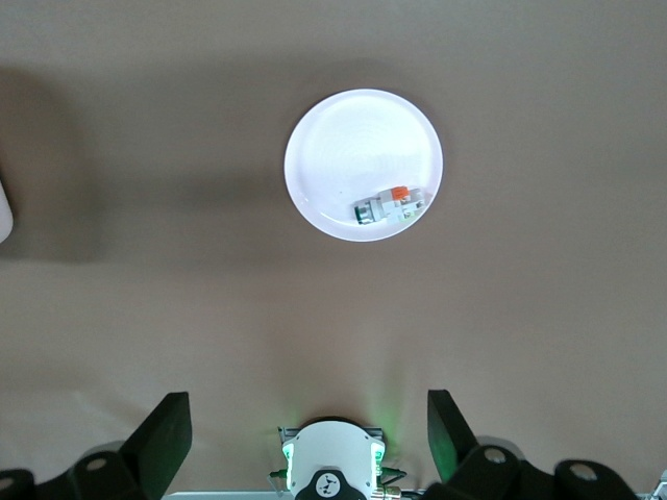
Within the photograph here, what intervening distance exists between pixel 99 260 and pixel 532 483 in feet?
1.988

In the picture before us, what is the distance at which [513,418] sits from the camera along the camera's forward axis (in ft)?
2.309

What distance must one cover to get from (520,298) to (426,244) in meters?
0.168

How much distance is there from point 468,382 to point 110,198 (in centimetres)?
60.2

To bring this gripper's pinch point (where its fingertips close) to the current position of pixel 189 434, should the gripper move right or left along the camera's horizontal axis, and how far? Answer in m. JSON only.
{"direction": "left", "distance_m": 0.043}

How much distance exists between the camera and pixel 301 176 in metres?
0.490

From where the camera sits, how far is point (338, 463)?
0.658 m

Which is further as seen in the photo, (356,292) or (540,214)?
(356,292)

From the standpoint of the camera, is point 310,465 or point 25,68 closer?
point 25,68

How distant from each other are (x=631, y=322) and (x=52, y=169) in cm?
82.5

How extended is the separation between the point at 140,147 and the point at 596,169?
0.550 m

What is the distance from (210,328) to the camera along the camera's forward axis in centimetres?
62.2

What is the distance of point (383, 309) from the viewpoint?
0.595 m

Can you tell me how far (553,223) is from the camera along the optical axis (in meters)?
0.517

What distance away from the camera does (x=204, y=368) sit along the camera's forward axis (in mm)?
665

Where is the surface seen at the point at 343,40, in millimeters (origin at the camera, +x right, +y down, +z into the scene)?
(8, -222, 421)

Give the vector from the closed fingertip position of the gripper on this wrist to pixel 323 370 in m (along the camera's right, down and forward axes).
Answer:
(-0.009, 0.135, 0.496)

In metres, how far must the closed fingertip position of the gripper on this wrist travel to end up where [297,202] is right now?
0.357

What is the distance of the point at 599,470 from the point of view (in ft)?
0.308

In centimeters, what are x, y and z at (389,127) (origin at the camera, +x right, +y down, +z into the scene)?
(6.1, -14.2, 46.0)

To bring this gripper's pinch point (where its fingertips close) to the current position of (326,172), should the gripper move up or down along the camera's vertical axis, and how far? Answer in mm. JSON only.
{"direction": "up", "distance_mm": 156}

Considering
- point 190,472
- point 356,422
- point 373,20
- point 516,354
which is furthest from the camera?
point 190,472

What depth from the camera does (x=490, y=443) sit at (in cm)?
74.0

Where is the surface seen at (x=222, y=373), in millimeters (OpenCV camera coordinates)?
(-189, 203, 671)

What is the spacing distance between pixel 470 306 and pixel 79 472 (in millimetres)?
552

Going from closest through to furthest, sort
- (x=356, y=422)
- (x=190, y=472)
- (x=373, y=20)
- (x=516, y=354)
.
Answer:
(x=373, y=20)
(x=516, y=354)
(x=356, y=422)
(x=190, y=472)

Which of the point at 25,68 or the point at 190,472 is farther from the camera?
the point at 190,472
